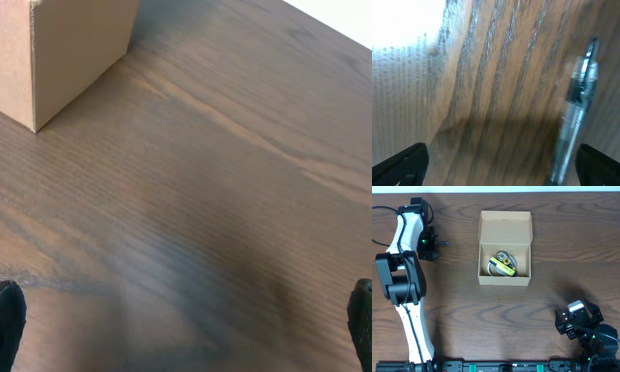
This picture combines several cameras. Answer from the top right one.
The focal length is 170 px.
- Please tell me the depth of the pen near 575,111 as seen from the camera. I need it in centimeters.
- ~9.6 cm
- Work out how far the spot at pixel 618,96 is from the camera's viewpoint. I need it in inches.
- ~3.7 in
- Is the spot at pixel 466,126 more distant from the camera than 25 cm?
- no
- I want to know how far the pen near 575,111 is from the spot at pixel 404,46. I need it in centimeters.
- ~10.0 cm
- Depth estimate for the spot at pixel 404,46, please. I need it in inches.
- ~3.4 in
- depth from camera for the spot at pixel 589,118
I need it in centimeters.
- ~10.0 cm
